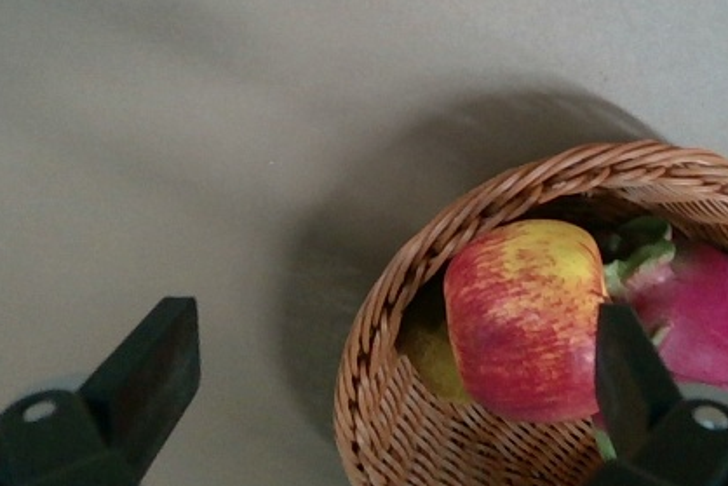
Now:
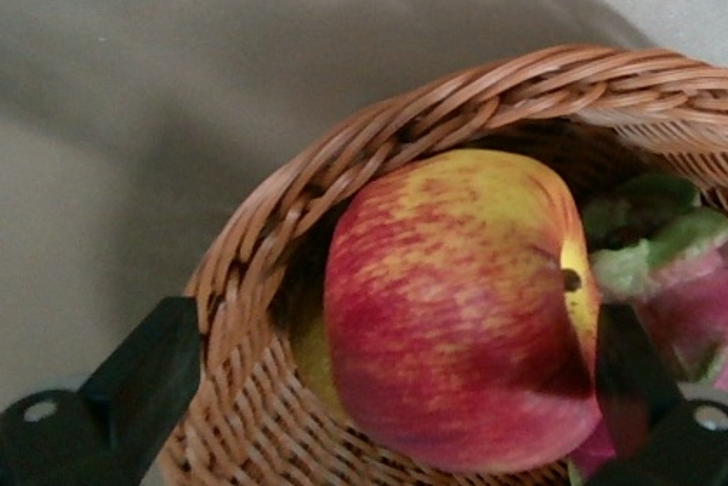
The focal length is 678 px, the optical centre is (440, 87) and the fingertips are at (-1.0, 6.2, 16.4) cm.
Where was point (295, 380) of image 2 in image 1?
[414, 391]
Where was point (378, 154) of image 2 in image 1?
[471, 226]
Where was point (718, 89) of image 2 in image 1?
[687, 162]
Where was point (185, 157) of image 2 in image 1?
[325, 238]
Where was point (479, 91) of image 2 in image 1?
[531, 180]
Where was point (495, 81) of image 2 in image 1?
[541, 173]
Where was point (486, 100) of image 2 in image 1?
[536, 185]
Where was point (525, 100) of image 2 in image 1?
[560, 182]
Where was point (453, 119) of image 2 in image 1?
[516, 200]
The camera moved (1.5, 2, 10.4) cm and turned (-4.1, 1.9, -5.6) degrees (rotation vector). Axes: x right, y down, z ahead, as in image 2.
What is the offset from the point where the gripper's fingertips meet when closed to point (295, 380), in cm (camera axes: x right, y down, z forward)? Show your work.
Match in image 1: (414, 391)
Lens distortion: small
Without the rotation = (414, 391) rotated by (4.1, -1.9, 5.6) degrees = (366, 330)
Shift in x = 366 - 295 = 71 px
Pixels from centre = 366 - 440 = -74 px
Depth = (focal length * move right - pixels from centre * move ahead) / shift = (678 * 1.5 - (-74) * 10.4) / 71 = (1017 - (-769.6)) / 71 = 1786.6 / 71 = 25.2 cm
Right of the camera ~ -5.5 cm
Down from the camera ~ 11.0 cm
From the fingertips = (right, down, depth) - fingertips = (-5.5, 11.0, 25.2) - (-1.0, 6.2, 16.4) = (-4.5, 4.8, 8.8) cm
If I closed now, would that point be between the fingertips? no
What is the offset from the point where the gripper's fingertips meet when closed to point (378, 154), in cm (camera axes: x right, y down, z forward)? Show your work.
Match in image 1: (471, 226)
Lens distortion: small
Without the rotation = (471, 226) rotated by (4.1, -1.9, 5.6) degrees = (437, 177)
Shift in x = 437 - 378 = 59 px
Pixels from centre = 437 - 440 = -3 px
Depth = (focal length * move right - pixels from centre * move ahead) / shift = (678 * 1.5 - (-3) * 10.4) / 59 = (1017 - (-31.2)) / 59 = 1048.2 / 59 = 17.8 cm
Right of the camera = (x - centre x) * depth / focal length = (378 - 440) * 17.8 / 678 = -1.6 cm
Down from the camera = (y - centre y) * depth / focal length = (154 - 87) * 17.8 / 678 = 1.8 cm
From the fingertips = (right, down, depth) - fingertips = (-1.6, 1.8, 17.8) - (-1.0, 6.2, 16.4) = (-0.6, -4.4, 1.4) cm
If I closed now, would that point be between the fingertips? no
